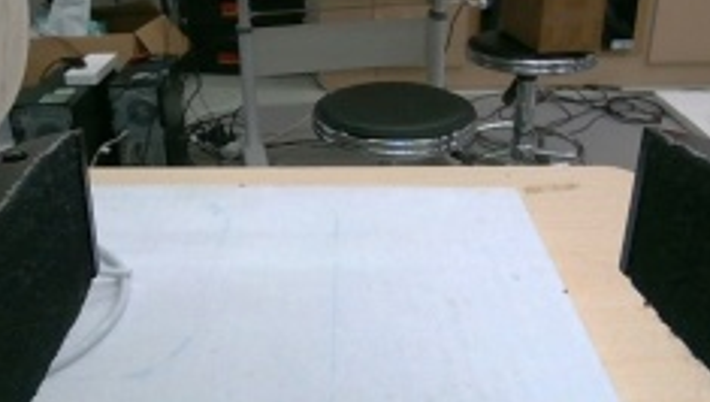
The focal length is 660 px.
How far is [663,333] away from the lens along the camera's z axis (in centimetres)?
37.0

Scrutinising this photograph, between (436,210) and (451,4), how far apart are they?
1.66 m

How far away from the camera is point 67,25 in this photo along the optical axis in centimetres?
254.1

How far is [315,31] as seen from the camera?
195.9 cm

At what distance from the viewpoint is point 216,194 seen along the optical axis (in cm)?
47.0

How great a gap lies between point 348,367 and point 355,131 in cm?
90.5

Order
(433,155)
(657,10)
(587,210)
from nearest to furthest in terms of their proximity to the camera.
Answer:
(587,210), (433,155), (657,10)

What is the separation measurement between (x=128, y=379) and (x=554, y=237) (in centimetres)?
28.8

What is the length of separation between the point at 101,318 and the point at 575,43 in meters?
1.45

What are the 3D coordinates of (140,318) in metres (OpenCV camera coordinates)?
(-0.113, 0.062, 0.344)

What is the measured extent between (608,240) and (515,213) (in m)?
0.06

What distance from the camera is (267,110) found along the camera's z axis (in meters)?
2.54

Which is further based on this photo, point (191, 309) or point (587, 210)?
point (587, 210)

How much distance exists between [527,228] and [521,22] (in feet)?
4.39

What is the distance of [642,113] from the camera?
247.7 centimetres

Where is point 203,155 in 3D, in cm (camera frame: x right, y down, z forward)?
(-50.4, -15.1, 214.9)

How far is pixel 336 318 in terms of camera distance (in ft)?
1.14

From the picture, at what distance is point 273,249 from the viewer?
1.328 feet

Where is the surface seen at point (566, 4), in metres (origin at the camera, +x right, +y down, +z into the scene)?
(0.480, -0.450, 1.513)

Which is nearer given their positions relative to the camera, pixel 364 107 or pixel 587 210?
pixel 587 210

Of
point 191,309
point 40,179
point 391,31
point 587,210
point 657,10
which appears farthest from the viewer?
point 657,10

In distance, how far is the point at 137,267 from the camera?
38.6 centimetres

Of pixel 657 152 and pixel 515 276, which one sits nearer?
pixel 657 152
